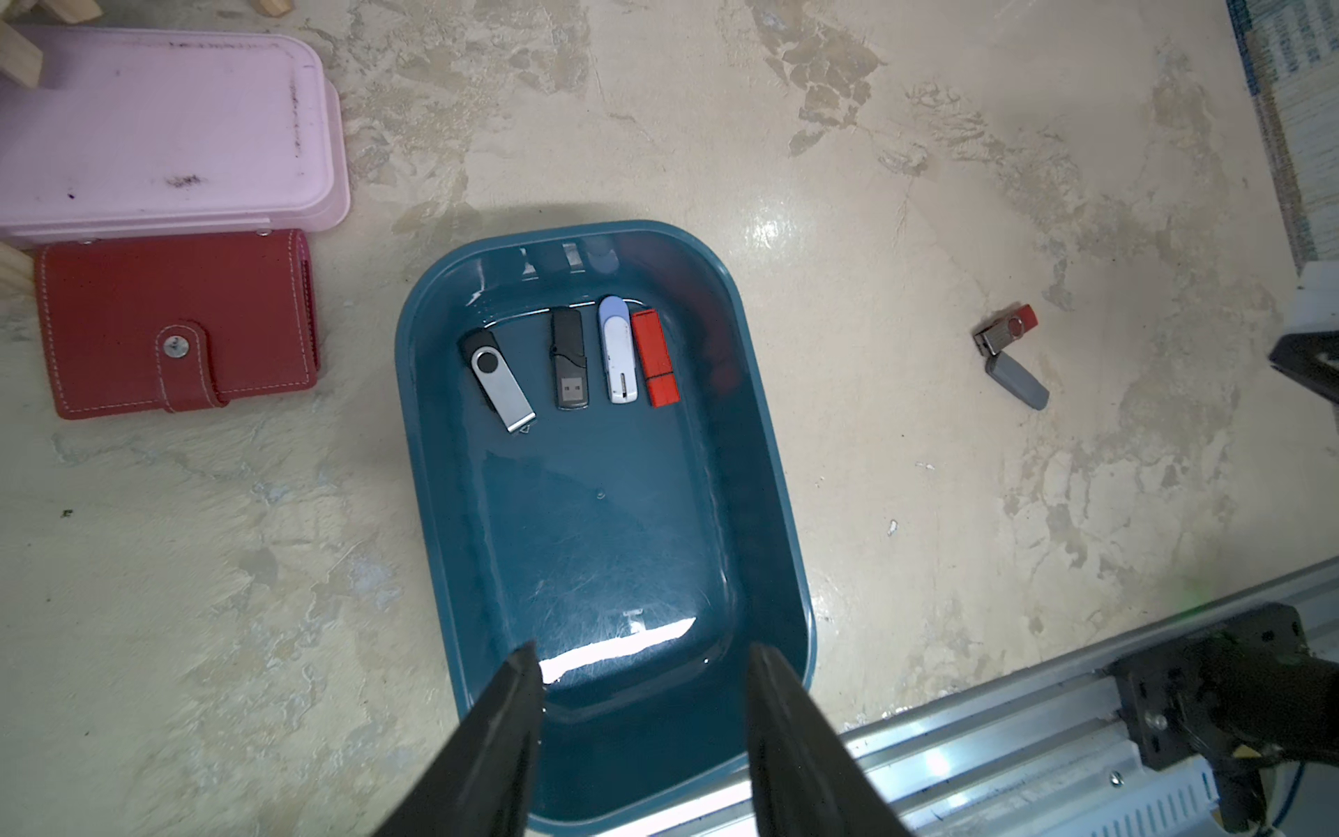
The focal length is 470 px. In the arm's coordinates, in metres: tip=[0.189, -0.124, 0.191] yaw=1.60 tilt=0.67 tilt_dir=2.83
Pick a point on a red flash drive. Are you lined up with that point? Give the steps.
Red flash drive: at (662, 390)
Going straight down, the gripper lands at: (570, 553)
Offset right in the image ≈ 0.053 m
Offset up in the image ≈ 0.088 m
Image right, in the arm's axes = (cos(yaw), sin(yaw)) = (cos(1.60), sin(1.60)) = (-0.029, 1.000)
Image up, in the arm's axes = (-sin(yaw), cos(yaw)) = (-1.000, -0.029)
Move = offset right * image right + offset up * image up = 0.053 * (-0.029, 1.000) + 0.088 * (-1.000, -0.029) = (-0.090, 0.050) m
Goal = tip + move = (0.189, -0.124) + (-0.090, 0.050) = (0.099, -0.074) m
Length of the move = sqrt((-0.090)^2 + 0.050^2) = 0.103 m
Lined up (within 0.02 m)? 0.103 >= 0.02, so no
